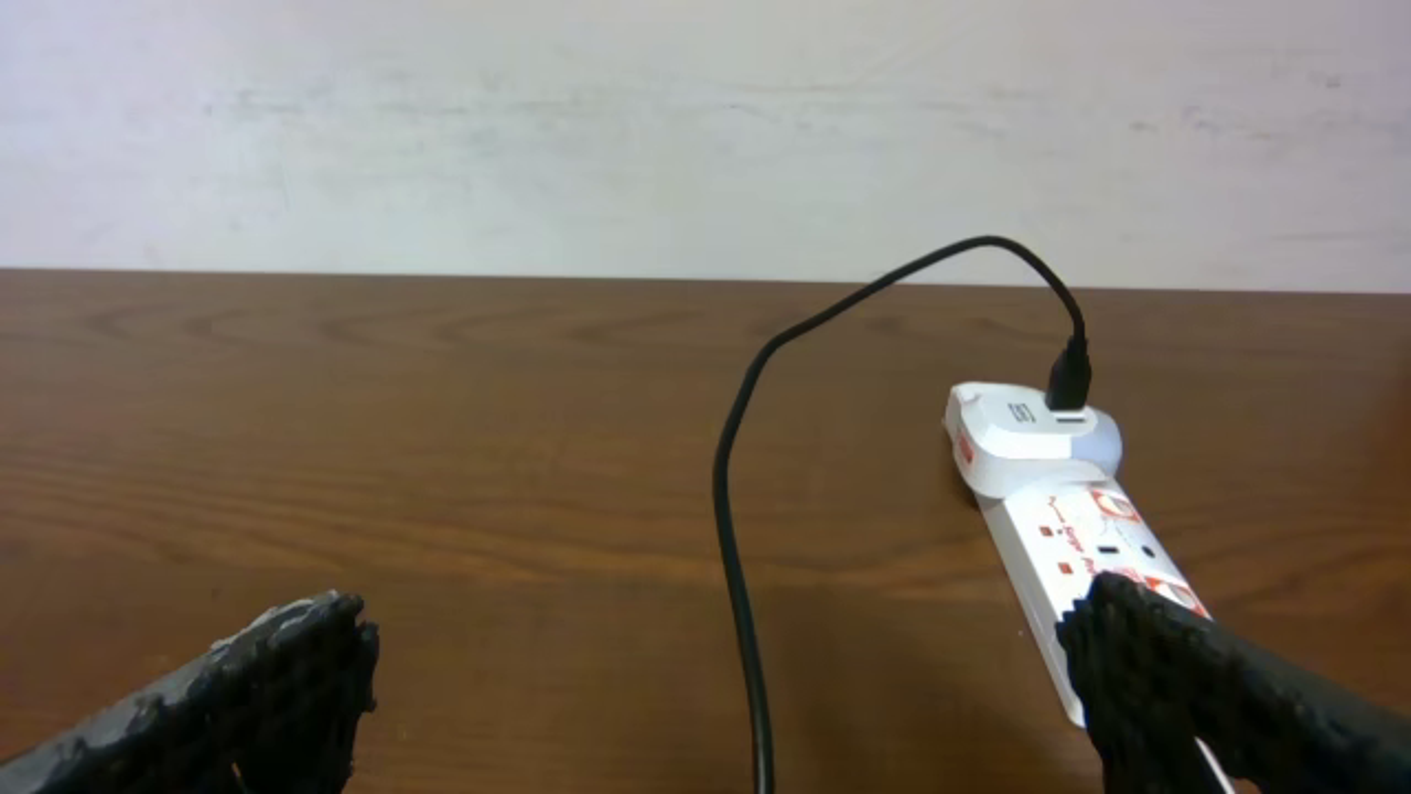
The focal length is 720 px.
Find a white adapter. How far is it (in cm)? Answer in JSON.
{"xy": [1037, 453], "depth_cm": 33.0}
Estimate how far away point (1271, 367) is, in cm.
46.6
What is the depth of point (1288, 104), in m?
0.52
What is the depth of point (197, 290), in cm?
61.3
